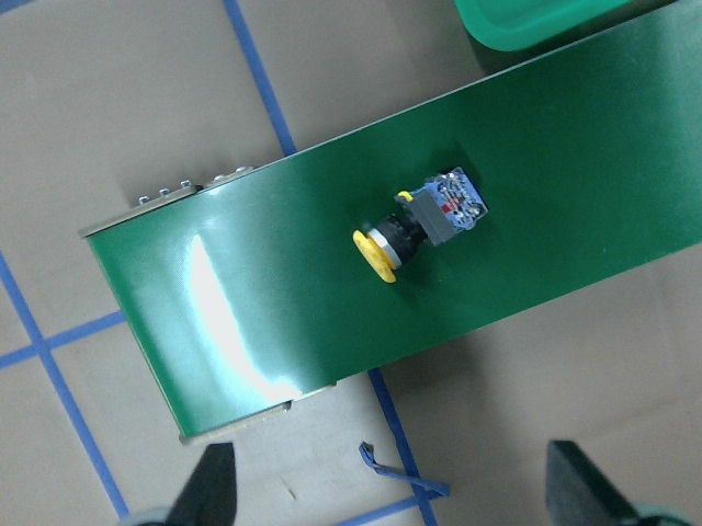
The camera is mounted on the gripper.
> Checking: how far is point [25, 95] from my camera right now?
Looks like 0.371 m.
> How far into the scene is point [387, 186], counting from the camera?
It's 0.320 m away.
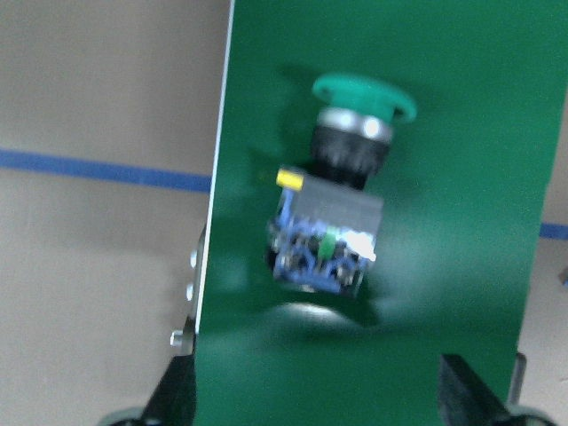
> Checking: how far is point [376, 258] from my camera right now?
Looks like 0.177 m.
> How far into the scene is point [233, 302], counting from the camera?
It's 0.171 m away.
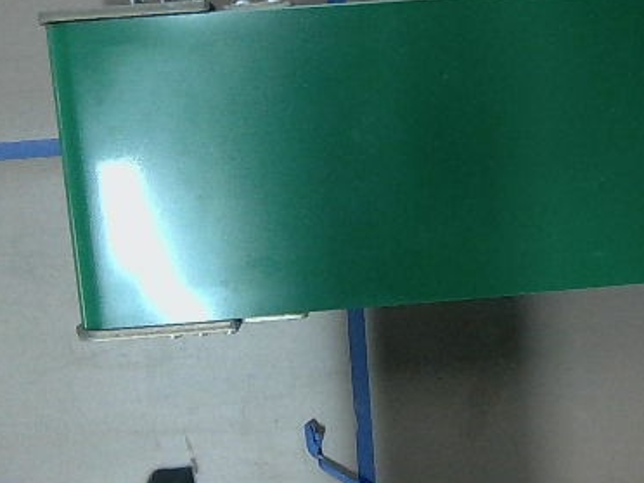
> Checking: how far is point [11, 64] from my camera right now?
Looks like 0.456 m.
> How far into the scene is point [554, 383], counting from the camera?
It's 0.480 m away.
